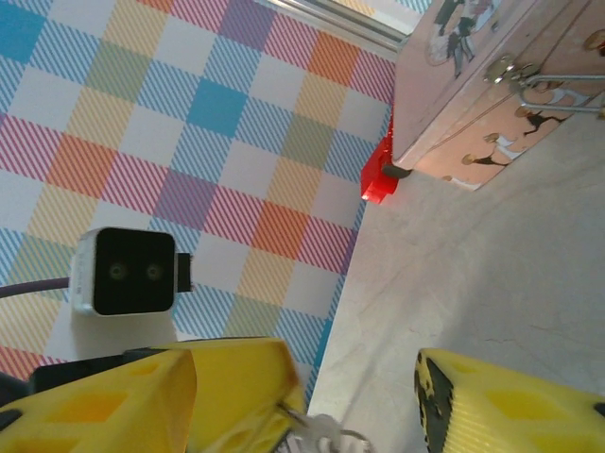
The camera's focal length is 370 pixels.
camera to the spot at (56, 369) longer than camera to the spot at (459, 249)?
no
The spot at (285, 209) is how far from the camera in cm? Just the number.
67.7
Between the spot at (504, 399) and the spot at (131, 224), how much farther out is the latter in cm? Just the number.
54.9
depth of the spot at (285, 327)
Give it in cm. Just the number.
66.4
